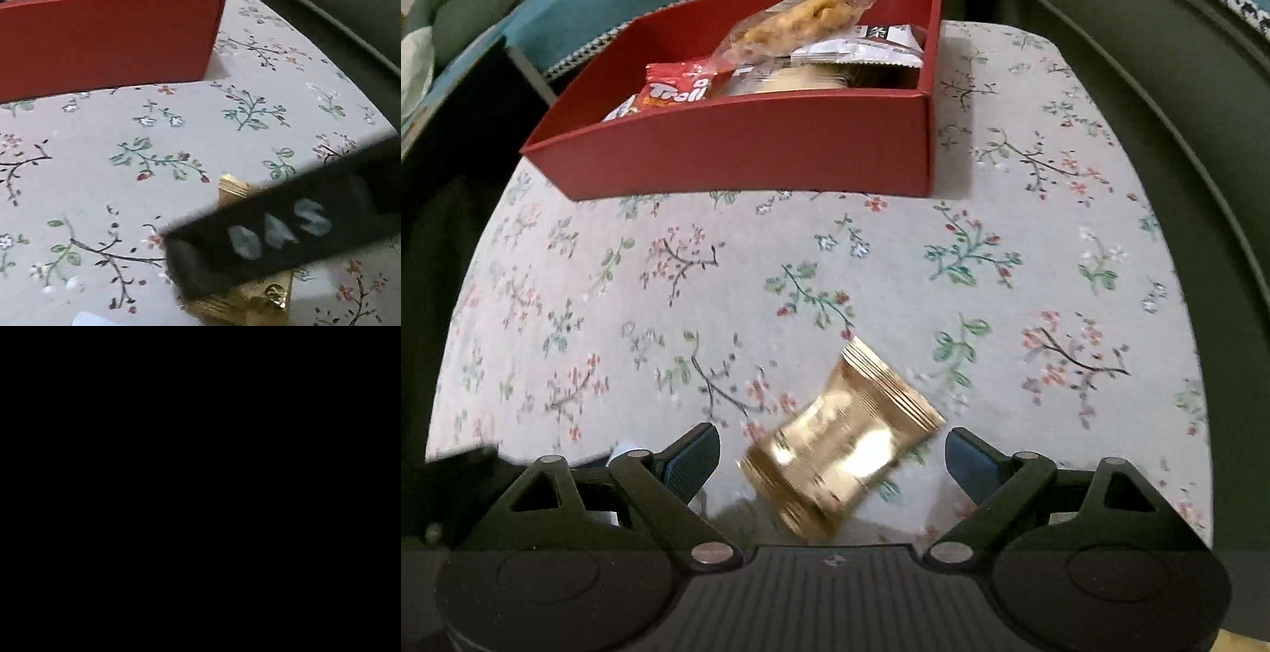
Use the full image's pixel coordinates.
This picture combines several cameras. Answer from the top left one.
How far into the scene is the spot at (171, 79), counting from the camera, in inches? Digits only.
11.0
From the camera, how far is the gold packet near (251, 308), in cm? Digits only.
17.3
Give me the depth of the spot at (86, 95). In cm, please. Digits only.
25.9
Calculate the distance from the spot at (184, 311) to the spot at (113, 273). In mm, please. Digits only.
37
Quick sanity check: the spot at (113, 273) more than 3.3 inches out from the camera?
Yes.
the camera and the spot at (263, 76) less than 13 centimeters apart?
No.
